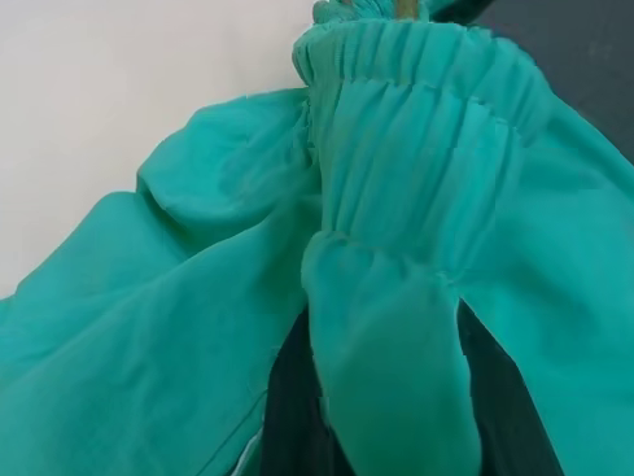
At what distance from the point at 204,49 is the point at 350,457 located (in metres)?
0.270

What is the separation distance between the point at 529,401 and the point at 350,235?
0.032 meters

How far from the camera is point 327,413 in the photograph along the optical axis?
67 millimetres

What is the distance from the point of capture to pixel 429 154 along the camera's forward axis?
0.211 feet

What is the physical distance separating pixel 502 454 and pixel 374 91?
0.160 ft

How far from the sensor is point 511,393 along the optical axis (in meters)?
0.067

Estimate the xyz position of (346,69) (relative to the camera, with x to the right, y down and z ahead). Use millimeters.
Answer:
(4, -24, 72)

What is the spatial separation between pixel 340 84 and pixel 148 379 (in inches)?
2.43

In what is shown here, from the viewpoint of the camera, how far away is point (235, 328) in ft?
0.319

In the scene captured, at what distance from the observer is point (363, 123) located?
2.70 inches

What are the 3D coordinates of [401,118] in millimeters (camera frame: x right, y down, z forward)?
(11, -16, 66)

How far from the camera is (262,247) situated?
10.5 cm

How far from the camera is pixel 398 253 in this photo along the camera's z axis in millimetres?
65

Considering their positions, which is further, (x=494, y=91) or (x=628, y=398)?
(x=628, y=398)

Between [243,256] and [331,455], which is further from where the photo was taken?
[243,256]

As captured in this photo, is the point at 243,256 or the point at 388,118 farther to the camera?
the point at 243,256

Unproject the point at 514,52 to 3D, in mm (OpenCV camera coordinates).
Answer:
(26, -24, 65)

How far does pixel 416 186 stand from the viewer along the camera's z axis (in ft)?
0.212

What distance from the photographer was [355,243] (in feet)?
0.220
